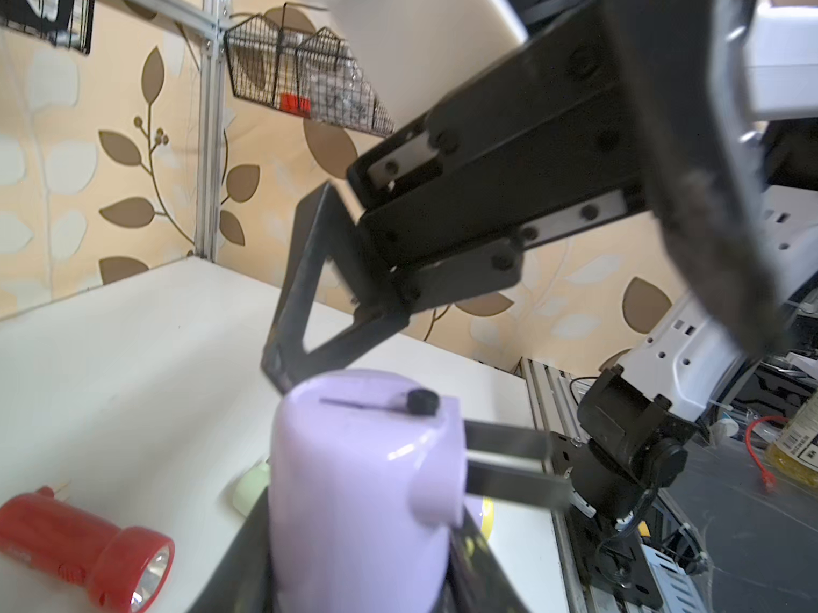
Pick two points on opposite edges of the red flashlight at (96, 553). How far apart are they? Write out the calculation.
Real size ≈ 12.4 cm
Endpoints: (1, 507), (161, 585)
Apparent size = √((161 - 1)² + (585 - 507)²) = 178 px
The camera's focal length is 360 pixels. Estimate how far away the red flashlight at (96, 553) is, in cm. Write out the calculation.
Depth = focal length · real size / apparent size = 360 · 12.4 / 178 = 25.1 cm
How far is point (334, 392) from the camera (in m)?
0.084
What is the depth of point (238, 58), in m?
0.666
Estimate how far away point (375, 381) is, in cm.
8.8
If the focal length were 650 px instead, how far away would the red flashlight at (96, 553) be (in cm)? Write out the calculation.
Depth = focal length · real size / apparent size = 650 · 12.4 / 178 = 45.3 cm
